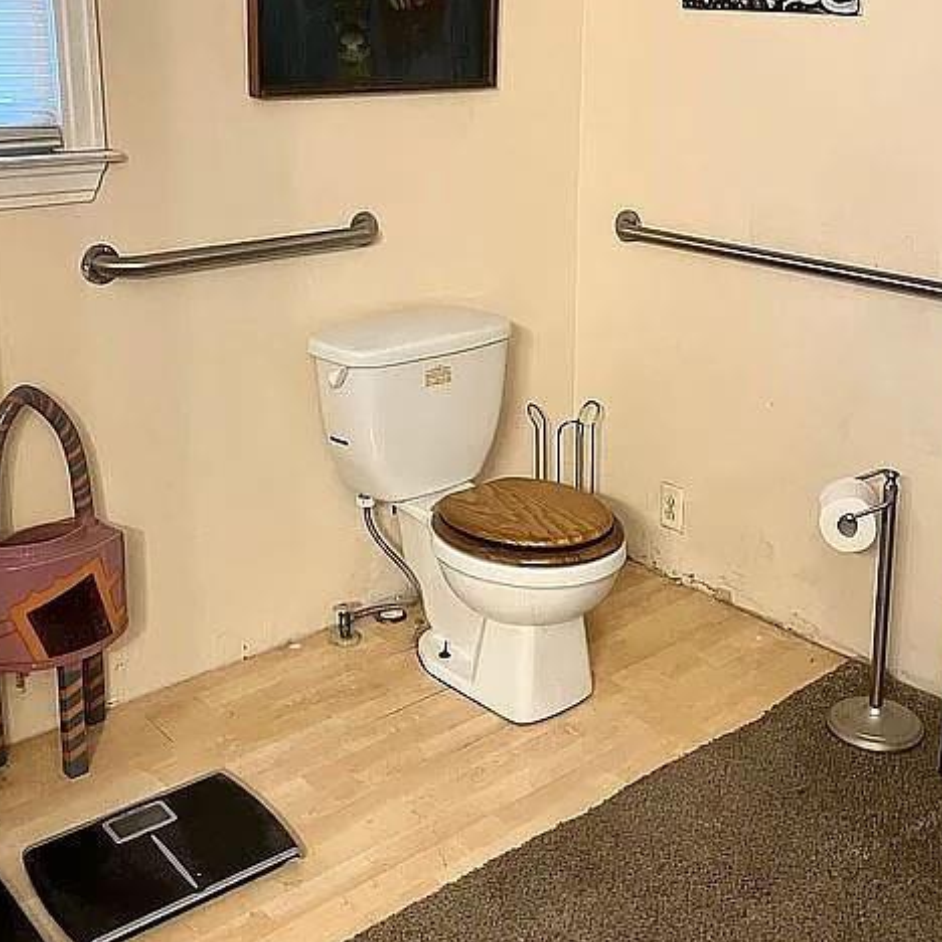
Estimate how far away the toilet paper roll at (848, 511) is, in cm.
234.2
